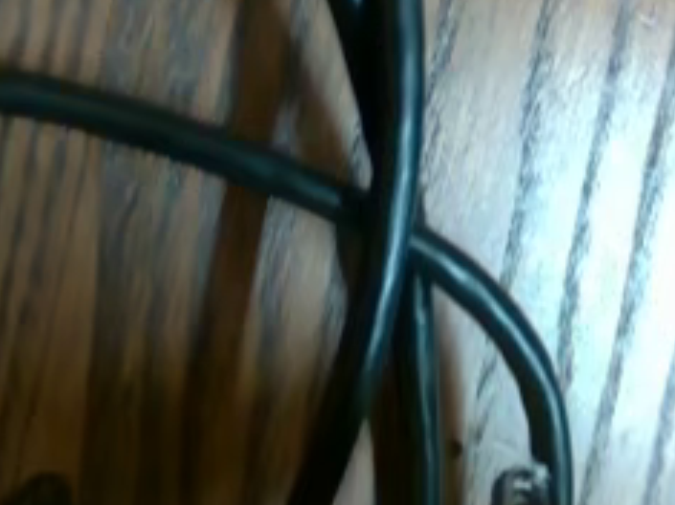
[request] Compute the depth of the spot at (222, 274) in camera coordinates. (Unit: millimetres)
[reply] 108
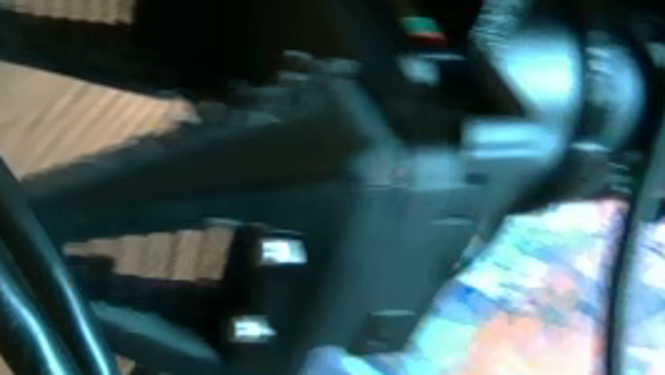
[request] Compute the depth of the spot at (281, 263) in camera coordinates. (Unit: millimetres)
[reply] 136
